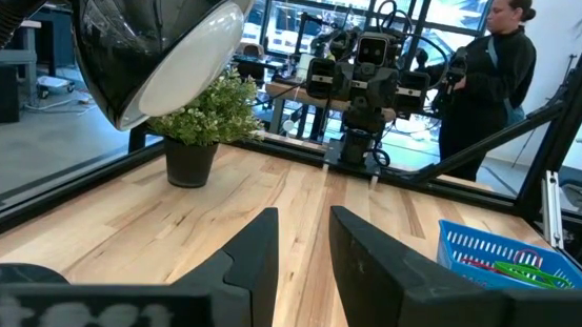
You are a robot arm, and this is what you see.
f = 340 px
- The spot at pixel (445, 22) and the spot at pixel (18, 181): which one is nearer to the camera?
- The spot at pixel (18, 181)
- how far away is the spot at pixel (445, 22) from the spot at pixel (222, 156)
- 4.52 meters
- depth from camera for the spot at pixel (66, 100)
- 4.03 meters
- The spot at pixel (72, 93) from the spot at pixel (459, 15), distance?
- 5.08 meters
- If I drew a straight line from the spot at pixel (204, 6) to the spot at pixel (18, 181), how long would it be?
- 2.62 meters
